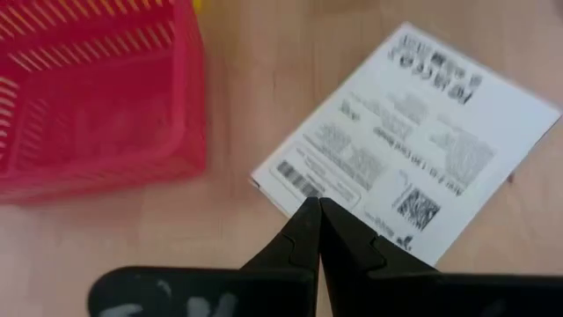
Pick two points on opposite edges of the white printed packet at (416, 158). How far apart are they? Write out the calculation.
Physical span ~ 8.8 cm
Edge pixels: (337, 90), (477, 210)
Span in pixels = sqrt((477 - 337)**2 + (210 - 90)**2) = 184 px
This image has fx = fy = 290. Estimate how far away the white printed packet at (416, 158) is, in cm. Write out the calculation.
Depth = focal length * physical span / span in pixels = 290 * 8.8 / 184 = 13.9 cm
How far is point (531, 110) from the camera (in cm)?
13.7
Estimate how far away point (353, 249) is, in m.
0.07
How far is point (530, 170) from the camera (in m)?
0.14
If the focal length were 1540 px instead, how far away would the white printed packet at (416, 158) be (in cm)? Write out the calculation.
Depth = focal length * physical span / span in pixels = 1540 * 8.8 / 184 = 73.7 cm
